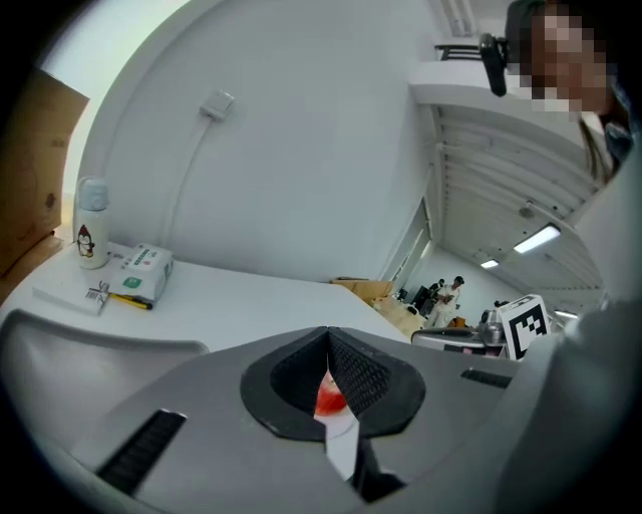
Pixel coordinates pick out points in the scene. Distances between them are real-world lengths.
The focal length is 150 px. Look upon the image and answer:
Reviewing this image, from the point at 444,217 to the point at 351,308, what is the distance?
369.9 cm

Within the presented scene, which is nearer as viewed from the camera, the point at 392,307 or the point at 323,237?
the point at 323,237

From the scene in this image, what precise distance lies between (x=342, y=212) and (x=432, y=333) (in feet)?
2.661

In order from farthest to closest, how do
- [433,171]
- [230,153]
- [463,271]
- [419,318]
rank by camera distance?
1. [463,271]
2. [419,318]
3. [433,171]
4. [230,153]

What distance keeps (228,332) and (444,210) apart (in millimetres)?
3888

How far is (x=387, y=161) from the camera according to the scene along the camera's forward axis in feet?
3.149

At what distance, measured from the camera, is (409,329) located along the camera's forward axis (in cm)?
148.9

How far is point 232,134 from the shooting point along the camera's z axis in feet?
1.232

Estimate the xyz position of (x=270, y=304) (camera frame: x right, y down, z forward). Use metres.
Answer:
(-0.165, 0.149, 0.432)

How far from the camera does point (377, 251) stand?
1.515 meters

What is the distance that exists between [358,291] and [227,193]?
135.7 centimetres

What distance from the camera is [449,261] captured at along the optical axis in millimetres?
4092

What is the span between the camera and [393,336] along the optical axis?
56.5 cm

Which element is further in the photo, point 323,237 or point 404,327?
point 404,327

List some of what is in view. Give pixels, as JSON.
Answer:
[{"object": "apple", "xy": [330, 401]}]

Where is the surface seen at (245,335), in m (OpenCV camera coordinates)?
(-0.172, 0.174, 0.283)

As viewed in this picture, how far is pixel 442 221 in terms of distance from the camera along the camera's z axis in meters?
3.108

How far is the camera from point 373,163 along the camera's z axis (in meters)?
0.875
